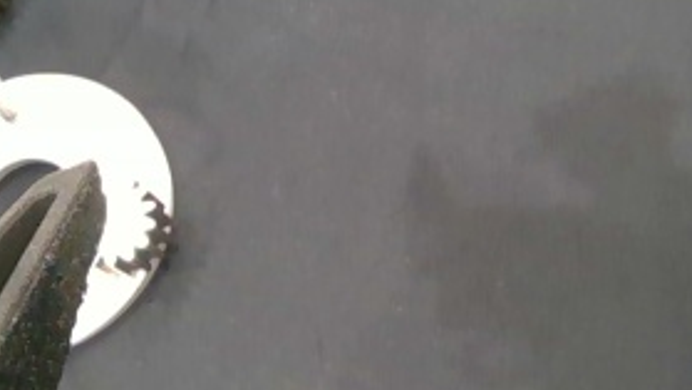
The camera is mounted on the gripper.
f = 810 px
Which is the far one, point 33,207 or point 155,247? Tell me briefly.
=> Of the two, point 33,207 and point 155,247, the farther is point 155,247.
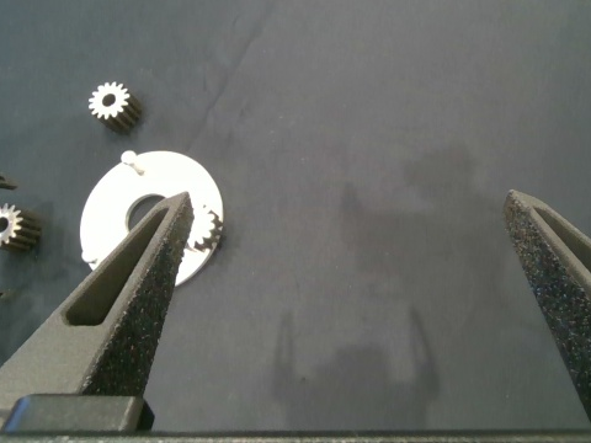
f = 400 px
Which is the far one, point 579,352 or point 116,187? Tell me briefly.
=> Of the two, point 579,352 and point 116,187, the farther is point 116,187.
